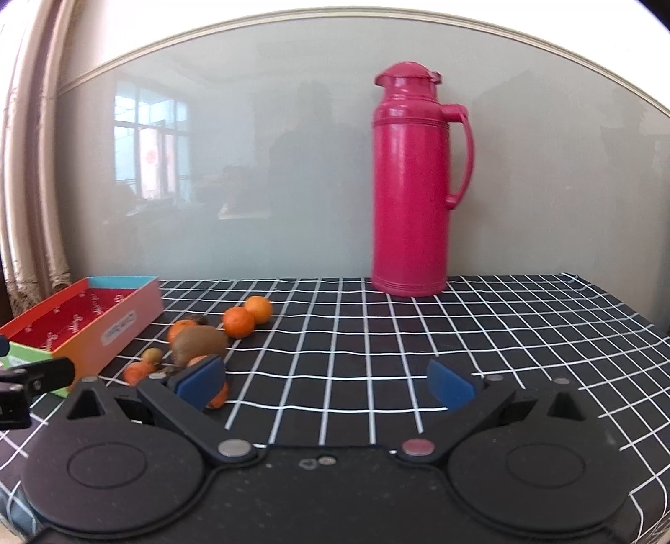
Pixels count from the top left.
[request] Tell me whether the point at x=339, y=328 is closer to the camera than the kiwi. Reply YES or NO. If it isn't there, say 'n/a'.
[reply] NO
